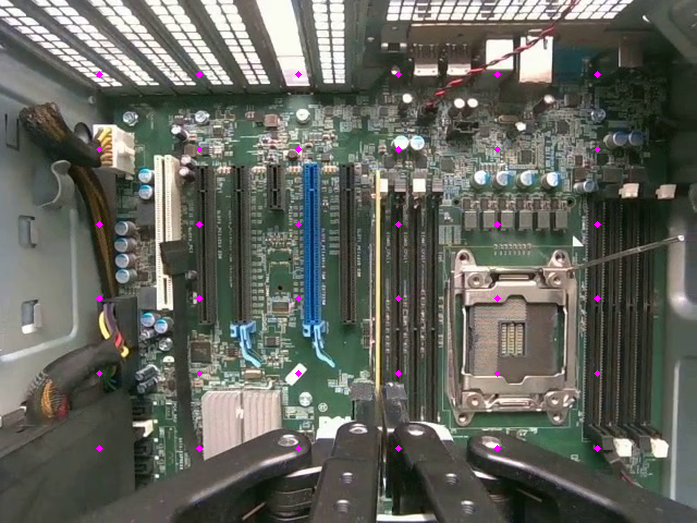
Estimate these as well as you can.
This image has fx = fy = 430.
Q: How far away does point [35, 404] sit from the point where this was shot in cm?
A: The scene depth at point [35, 404] is 18.2 centimeters.
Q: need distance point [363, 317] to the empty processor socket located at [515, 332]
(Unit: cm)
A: The segment joining point [363, 317] and the empty processor socket located at [515, 332] has a length of 8.9 centimeters.
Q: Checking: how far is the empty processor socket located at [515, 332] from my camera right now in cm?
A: In this image, the depth of the empty processor socket located at [515, 332] is roughly 24.9 centimeters.
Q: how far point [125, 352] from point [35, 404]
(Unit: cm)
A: Taking depth into account, point [125, 352] and point [35, 404] are 4.1 centimeters apart.
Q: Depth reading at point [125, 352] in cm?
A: The estimated depth of point [125, 352] from the camera is 20.9 centimeters.
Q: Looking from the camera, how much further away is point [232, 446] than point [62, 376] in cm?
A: The additional distance from the camera to point [232, 446], beyond point [62, 376], is 6.3 centimeters.
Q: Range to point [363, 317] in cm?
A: Point [363, 317] is at a depth of 25.0 centimeters.
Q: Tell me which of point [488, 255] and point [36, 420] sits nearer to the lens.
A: Of point [36, 420] and point [488, 255], the one nearer the lens is point [36, 420].
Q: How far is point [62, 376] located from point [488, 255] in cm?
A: distance from point [62, 376] to point [488, 255] is roughly 22.1 centimeters
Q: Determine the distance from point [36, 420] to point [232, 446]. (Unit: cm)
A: The straight-line distance between point [36, 420] and point [232, 446] is 10.1 centimeters.
